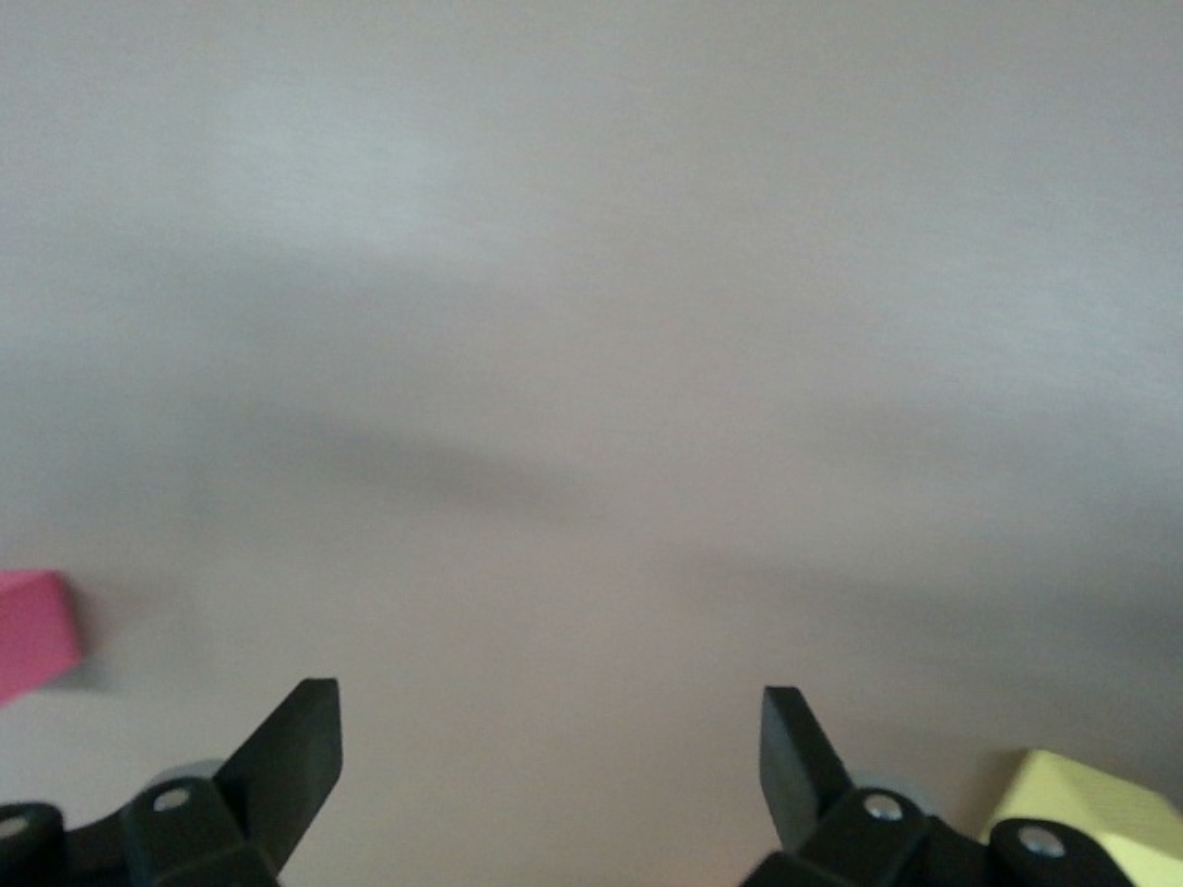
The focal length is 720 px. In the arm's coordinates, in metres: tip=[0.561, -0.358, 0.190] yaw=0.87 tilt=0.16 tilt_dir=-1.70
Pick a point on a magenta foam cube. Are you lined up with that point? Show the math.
Magenta foam cube: pixel (39, 636)
Spot straight below the gripper: (630, 508)
Error right in the image ≈ -0.335 m
Error up in the image ≈ -0.077 m
Image right, in the arm's axes = (cos(yaw), sin(yaw)) = (cos(0.87), sin(0.87)) = (0.645, 0.764)
Image up, in the arm's axes = (-sin(yaw), cos(yaw)) = (-0.764, 0.645)
Move = error right · image right + error up · image up = -0.335 · (0.645, 0.764) + (-0.077) · (-0.764, 0.645) = (-0.157, -0.306) m
Target = tip + move = (0.561, -0.358) + (-0.157, -0.306) = (0.404, -0.664) m
Length of the move = √((-0.157)² + (-0.306)²) = 0.344 m
Lined up (within 0.02 m)? 0.344 ≥ 0.02, so no
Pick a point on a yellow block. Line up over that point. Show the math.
Yellow block: pixel (1128, 817)
Spot straight below the gripper: (630, 508)
Error right in the image ≈ 0.228 m
Error up in the image ≈ -0.135 m
Image right, in the arm's axes = (cos(yaw), sin(yaw)) = (cos(0.87), sin(0.87)) = (0.645, 0.764)
Image up, in the arm's axes = (-sin(yaw), cos(yaw)) = (-0.764, 0.645)
Move = error right · image right + error up · image up = 0.228 · (0.645, 0.764) + (-0.135) · (-0.764, 0.645) = (0.250, 0.087) m
Target = tip + move = (0.561, -0.358) + (0.250, 0.087) = (0.811, -0.271) m
Length of the move = √(0.250² + 0.087²) = 0.265 m
Lined up to begin with (within 0.02 m)? 0.265 ≥ 0.02, so no
